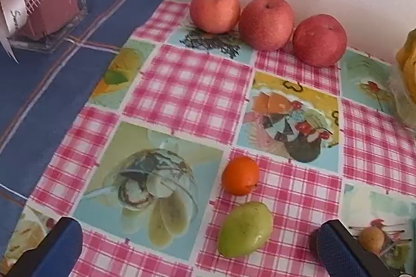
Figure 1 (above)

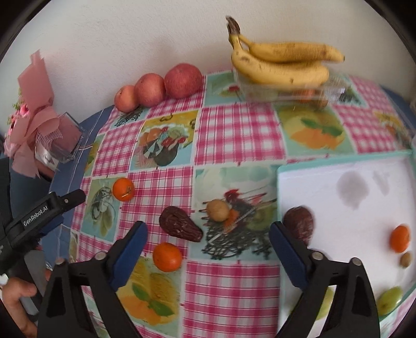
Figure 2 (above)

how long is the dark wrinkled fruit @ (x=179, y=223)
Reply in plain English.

I'd put the dark wrinkled fruit @ (x=179, y=223) at 1.9 inches.

